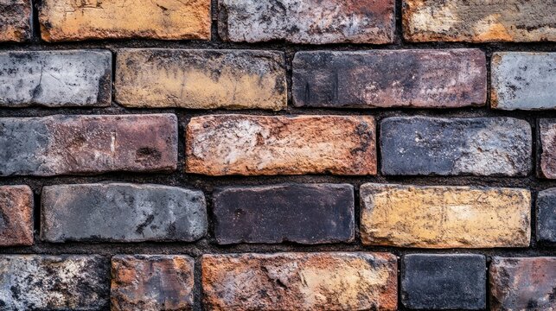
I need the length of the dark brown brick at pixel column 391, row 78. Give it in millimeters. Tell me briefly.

217 millimeters.

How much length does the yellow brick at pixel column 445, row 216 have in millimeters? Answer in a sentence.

I'd say 190 millimeters.

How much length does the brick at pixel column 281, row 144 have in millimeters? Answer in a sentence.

I make the brick at pixel column 281, row 144 about 212 millimeters.

